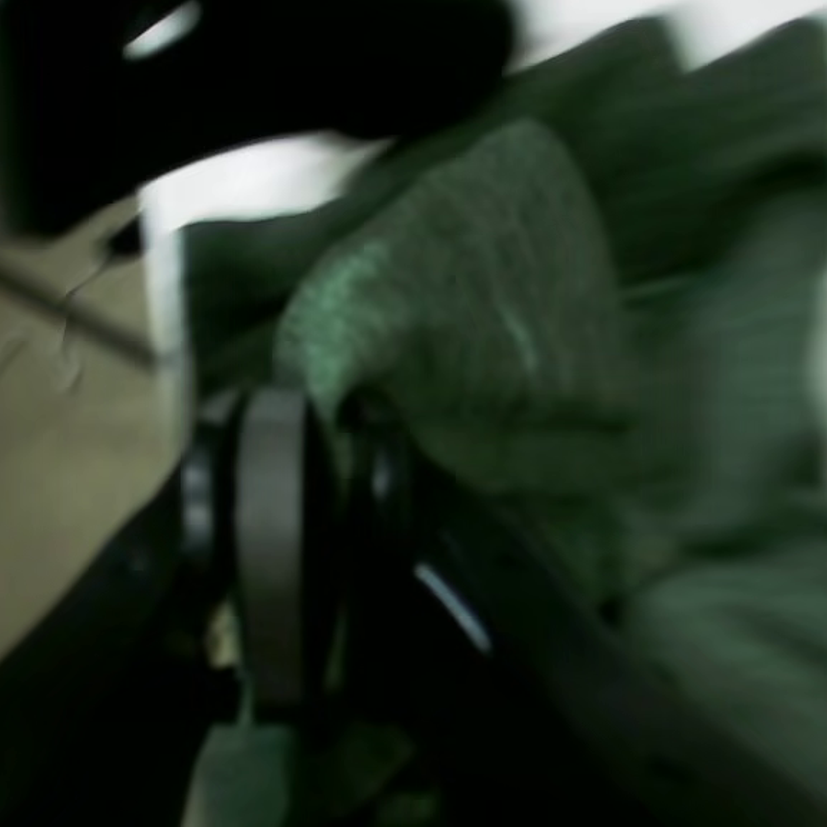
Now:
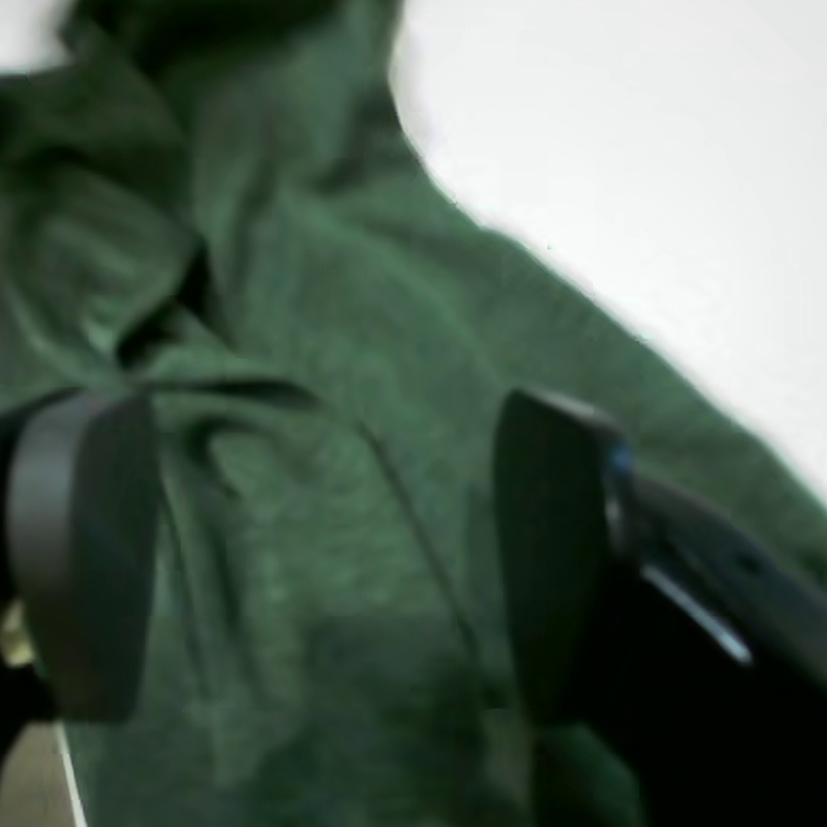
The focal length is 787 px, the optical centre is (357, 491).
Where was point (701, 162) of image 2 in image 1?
out of view
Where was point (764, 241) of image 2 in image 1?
out of view
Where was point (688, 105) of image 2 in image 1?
out of view
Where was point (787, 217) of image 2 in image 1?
out of view
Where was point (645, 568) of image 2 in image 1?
on the gripper
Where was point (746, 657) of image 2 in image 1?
on the gripper
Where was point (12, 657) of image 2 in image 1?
on the gripper
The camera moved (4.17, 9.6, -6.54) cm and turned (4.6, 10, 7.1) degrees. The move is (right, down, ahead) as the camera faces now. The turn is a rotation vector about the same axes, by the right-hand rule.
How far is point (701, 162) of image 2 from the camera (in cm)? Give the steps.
In image 1: out of view, so can't triangulate
Depth by eye: about 18.3 cm
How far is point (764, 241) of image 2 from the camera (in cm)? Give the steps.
In image 1: out of view, so can't triangulate
Depth by eye: about 17.4 cm
